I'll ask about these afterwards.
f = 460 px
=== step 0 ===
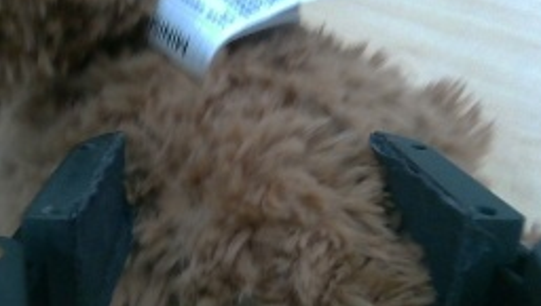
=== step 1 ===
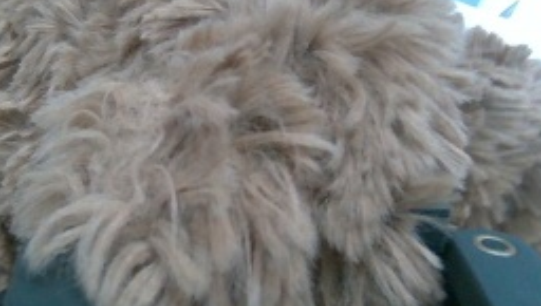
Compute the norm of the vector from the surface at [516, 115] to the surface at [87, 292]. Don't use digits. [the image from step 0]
twenty-four centimetres
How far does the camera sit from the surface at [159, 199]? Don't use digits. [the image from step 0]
nine centimetres
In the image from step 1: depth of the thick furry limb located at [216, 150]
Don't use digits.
seven centimetres
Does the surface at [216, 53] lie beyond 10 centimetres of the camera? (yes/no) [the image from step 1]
no
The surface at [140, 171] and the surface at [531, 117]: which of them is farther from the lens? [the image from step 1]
the surface at [531, 117]
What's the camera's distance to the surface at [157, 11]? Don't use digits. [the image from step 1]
eight centimetres
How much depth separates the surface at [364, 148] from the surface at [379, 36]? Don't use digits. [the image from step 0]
twenty centimetres
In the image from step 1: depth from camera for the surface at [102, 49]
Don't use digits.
eight centimetres
